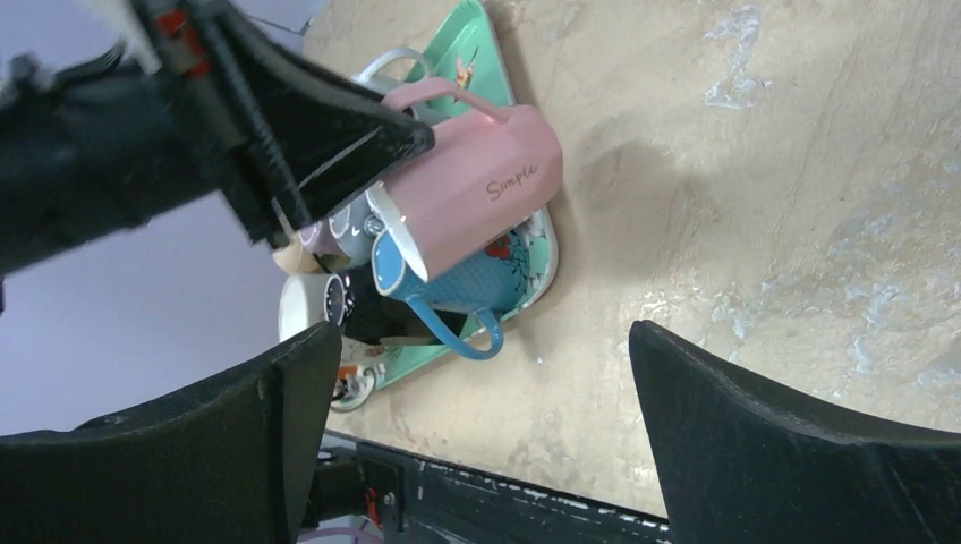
Moving forward 3 in along where it's aimed, does the hand stay short of the blue mug? -> yep
